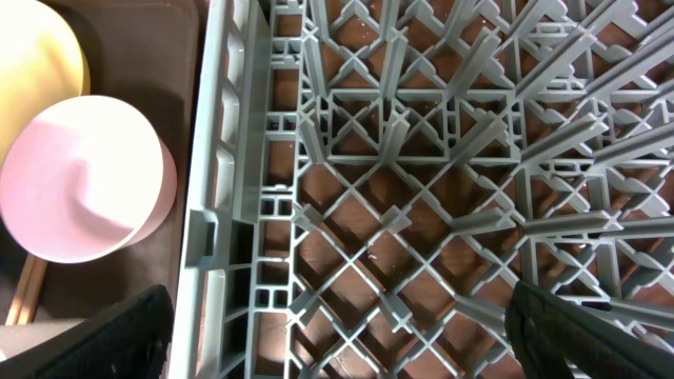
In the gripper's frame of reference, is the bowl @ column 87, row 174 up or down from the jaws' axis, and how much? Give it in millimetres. down by 35 mm
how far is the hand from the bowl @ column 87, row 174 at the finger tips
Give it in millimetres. 281 mm
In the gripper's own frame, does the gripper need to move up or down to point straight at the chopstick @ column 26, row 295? down
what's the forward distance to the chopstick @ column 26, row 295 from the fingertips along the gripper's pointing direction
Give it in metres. 0.136 m
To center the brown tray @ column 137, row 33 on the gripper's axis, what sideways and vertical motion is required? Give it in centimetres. left by 18.2 cm / up by 7.1 cm
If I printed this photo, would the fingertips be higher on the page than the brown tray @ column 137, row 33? no
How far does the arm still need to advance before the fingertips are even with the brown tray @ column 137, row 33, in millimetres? 269 mm
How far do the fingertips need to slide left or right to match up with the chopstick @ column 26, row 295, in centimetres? left by 24.4 cm
